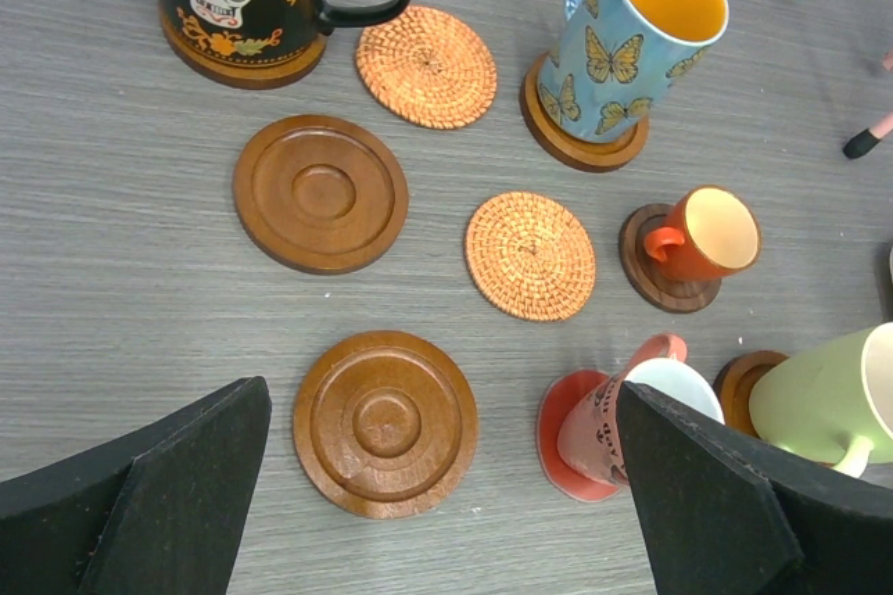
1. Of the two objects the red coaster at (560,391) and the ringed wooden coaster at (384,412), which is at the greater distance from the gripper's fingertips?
red coaster
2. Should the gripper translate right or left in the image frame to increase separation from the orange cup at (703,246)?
left
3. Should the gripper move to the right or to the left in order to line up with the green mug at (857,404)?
right
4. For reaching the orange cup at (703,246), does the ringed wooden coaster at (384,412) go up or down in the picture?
up
